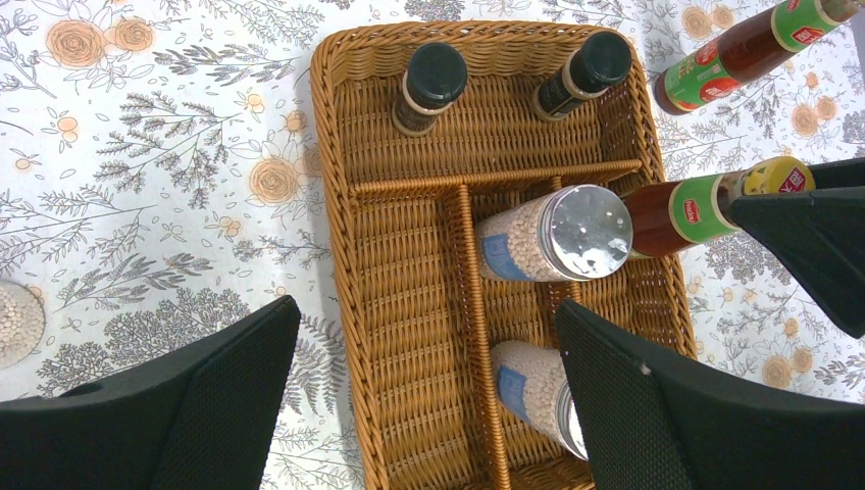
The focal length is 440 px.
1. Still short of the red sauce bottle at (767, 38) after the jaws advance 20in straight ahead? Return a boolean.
false
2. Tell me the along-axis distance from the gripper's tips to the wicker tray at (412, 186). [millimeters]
about 171mm
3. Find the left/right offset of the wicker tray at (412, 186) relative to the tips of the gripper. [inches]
0.6in to the left
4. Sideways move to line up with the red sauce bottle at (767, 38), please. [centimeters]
27.6cm to the right
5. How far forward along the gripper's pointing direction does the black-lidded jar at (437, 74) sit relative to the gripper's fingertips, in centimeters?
about 19.6cm
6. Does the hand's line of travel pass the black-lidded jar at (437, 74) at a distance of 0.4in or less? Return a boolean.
false
